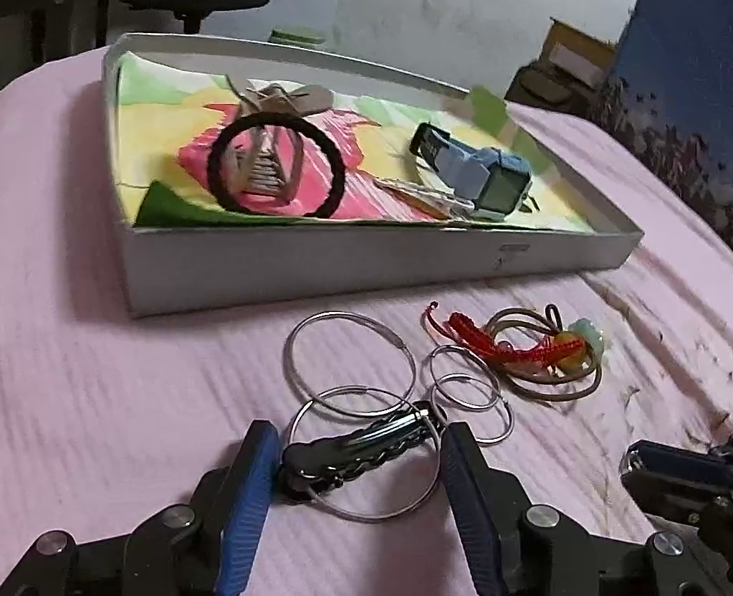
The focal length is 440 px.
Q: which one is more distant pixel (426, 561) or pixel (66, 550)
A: Pixel (426, 561).
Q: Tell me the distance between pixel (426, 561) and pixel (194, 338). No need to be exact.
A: 9 centimetres.
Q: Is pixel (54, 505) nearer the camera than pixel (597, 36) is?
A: Yes.
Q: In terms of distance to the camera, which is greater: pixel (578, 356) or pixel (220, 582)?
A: Pixel (578, 356).
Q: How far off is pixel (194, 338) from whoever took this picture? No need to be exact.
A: 13 centimetres.
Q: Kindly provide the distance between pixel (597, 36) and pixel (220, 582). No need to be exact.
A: 353 centimetres.
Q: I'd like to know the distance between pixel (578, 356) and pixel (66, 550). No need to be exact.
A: 19 centimetres.
